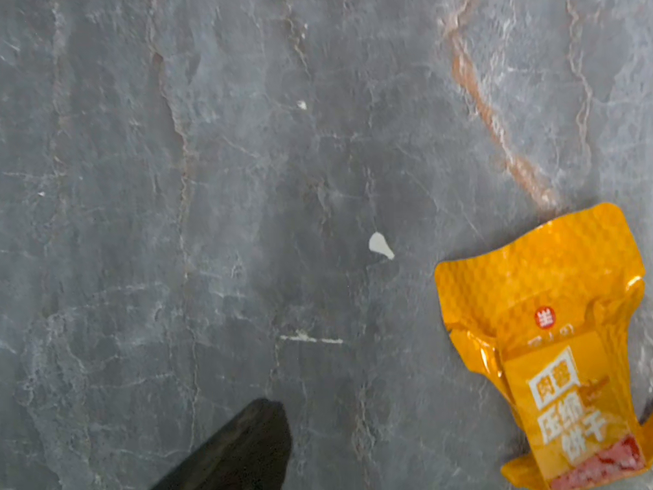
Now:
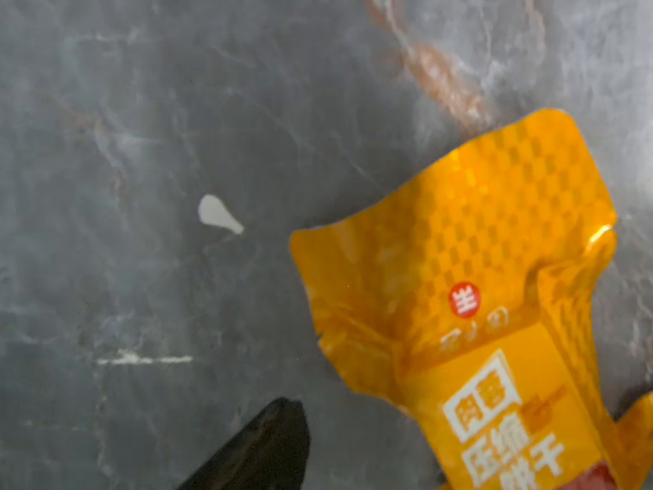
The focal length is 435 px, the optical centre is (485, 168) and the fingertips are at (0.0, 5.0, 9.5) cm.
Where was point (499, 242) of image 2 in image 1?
[571, 282]
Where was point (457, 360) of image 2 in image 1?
[540, 351]
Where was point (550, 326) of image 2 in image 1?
[601, 337]
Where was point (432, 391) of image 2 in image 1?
[522, 371]
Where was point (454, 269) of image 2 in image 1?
[540, 296]
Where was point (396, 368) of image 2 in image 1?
[499, 355]
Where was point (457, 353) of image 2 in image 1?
[540, 347]
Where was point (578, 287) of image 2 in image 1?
[619, 314]
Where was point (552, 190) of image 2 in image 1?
[606, 251]
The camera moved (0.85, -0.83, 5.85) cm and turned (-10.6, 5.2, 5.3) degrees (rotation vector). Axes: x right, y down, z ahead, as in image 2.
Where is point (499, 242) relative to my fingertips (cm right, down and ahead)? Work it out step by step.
In image 1: (571, 282)
Lens distortion: small, but non-square pixels can throw off triangulation
Depth by eye ≈ 8.3 cm
Right of the camera = (x − centre x) × depth / focal length = (499 − 485) × 8.3 / 435 = 0.3 cm
Down from the camera = (y − centre y) × depth / focal length = (242 − 168) × 8.3 / 435 = 1.4 cm
From the fingertips = (right, down, depth) − fingertips = (0.3, 1.4, 8.3) − (0.0, 5.0, 9.5) = (0.3, -3.6, -1.2) cm
If I closed now, would that point be between the fingertips? no
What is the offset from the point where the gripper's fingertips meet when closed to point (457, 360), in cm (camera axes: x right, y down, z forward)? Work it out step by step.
In image 1: (540, 351)
Lens distortion: small
Without the rotation = (540, 351) rotated by (10.6, -5.2, -5.3) degrees = (510, 258)
Parallax in y = 258 − 360 = -102 px
Pixels from centre = 258 − 168 = 90 px
Depth = (focal length × move down − pixels from centre × move ahead) / parallax = (435 × (-0.83) − 90 × 5.85) / (-102) = (-361.05 − 526.5) / (-102) = -887.55 / (-102) = 8.7 cm
Right of the camera ≈ -0.6 cm
Down from the camera ≈ 3.6 cm
From the fingertips = (right, down, depth) − fingertips = (-0.6, 3.6, 8.7) − (0.0, 5.0, 9.5) = (-0.6, -1.4, -0.8) cm
If I closed now, would that point be between the fingertips? maybe
